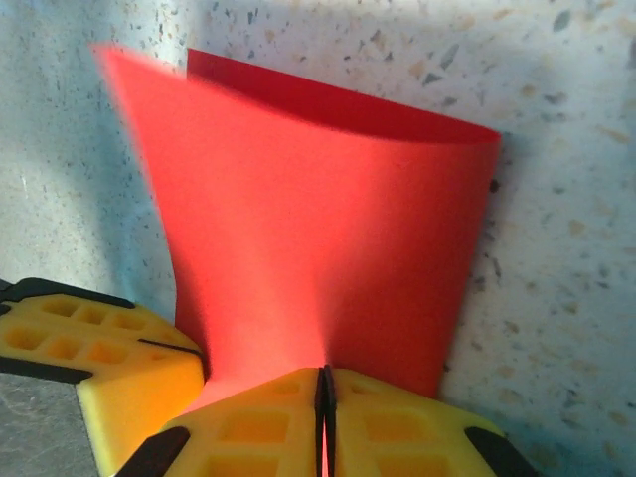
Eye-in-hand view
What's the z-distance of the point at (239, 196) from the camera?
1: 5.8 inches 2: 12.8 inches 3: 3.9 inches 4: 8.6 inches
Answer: 3
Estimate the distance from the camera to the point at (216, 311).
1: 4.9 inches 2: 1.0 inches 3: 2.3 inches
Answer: 1
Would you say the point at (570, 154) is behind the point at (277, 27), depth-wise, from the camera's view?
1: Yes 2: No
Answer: 2
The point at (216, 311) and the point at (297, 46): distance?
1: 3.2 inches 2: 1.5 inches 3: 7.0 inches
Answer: 1
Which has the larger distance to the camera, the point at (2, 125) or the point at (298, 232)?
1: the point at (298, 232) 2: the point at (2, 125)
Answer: 2
